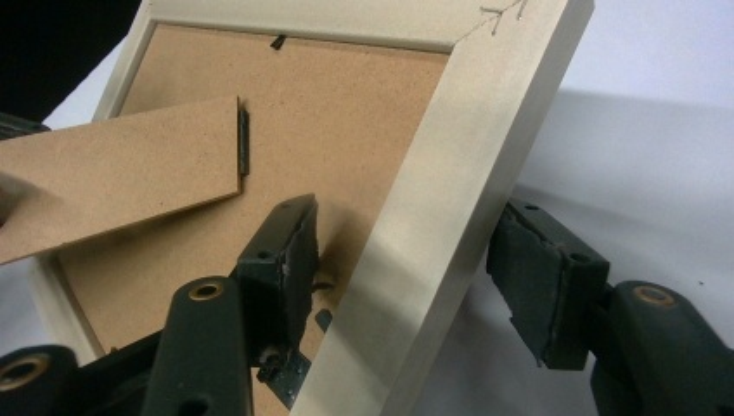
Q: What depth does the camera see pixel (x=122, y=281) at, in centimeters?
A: 16.8 cm
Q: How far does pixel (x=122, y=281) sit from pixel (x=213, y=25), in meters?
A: 0.129 m
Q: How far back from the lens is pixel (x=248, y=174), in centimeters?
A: 13.3 cm
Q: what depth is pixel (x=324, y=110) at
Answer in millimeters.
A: 114 mm
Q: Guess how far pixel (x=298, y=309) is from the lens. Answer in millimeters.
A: 79 mm
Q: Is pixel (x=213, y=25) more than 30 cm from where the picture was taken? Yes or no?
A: no
